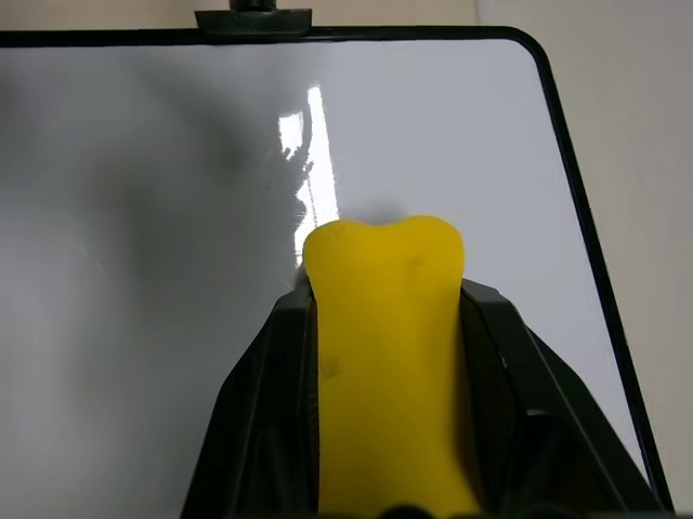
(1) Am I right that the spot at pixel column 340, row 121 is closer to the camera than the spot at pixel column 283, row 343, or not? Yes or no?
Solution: no
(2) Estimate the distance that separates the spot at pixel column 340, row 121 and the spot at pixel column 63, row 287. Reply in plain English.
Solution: The actual distance between the spot at pixel column 340, row 121 and the spot at pixel column 63, row 287 is close to 80 mm.
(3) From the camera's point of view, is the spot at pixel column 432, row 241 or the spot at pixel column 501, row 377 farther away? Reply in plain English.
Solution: For the spot at pixel column 501, row 377 versus the spot at pixel column 432, row 241, the deeper object is the spot at pixel column 432, row 241.
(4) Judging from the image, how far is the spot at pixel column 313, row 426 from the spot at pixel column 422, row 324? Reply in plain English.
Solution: A straight line from the spot at pixel column 313, row 426 to the spot at pixel column 422, row 324 would be 30 mm long.
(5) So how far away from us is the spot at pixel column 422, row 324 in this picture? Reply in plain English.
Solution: The range from the camera to the spot at pixel column 422, row 324 is 85 mm.
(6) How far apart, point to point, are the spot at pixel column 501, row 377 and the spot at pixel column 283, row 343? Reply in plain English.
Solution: The 3D distance between the spot at pixel column 501, row 377 and the spot at pixel column 283, row 343 comes to 37 mm.
